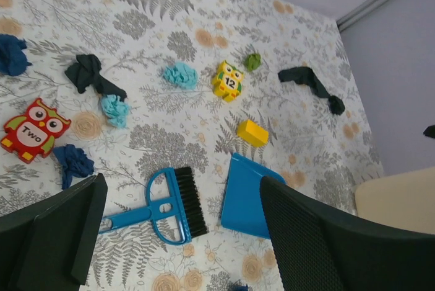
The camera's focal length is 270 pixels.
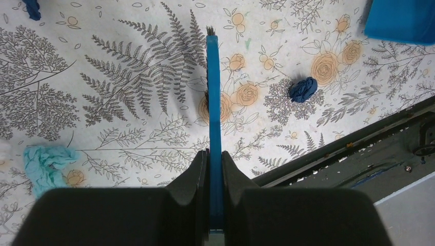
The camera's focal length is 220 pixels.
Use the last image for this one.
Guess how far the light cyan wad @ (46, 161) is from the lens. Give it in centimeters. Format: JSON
{"estimate_cm": 21.3}
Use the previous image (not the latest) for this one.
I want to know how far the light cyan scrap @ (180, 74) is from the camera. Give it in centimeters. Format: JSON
{"estimate_cm": 43.4}
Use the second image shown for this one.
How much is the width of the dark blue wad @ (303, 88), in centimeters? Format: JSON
{"estimate_cm": 3.4}
